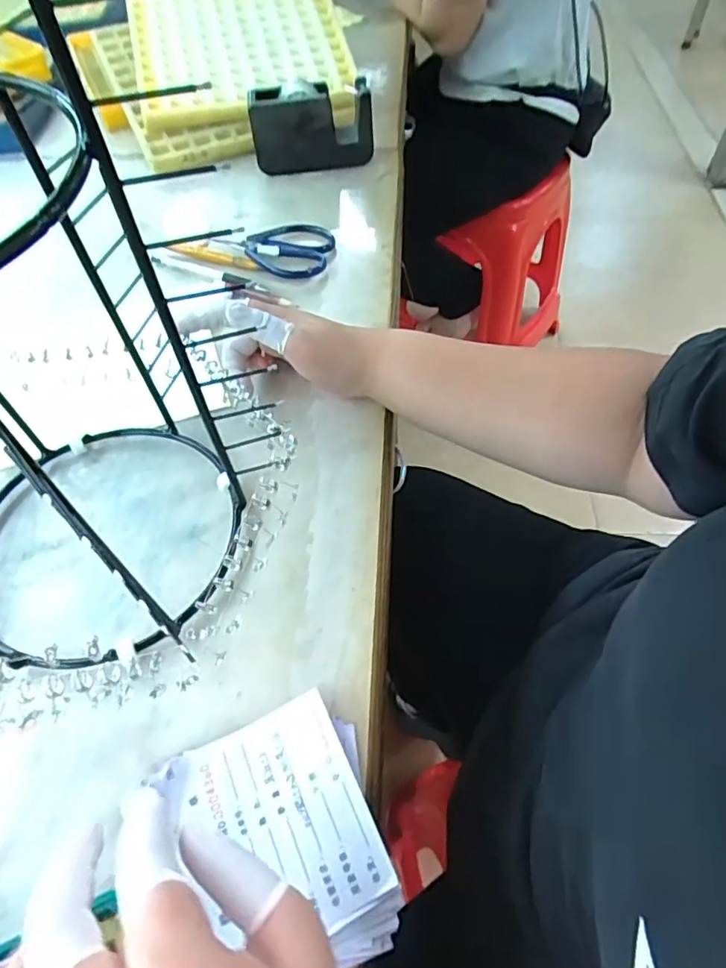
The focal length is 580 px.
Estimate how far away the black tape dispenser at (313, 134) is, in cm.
62.4
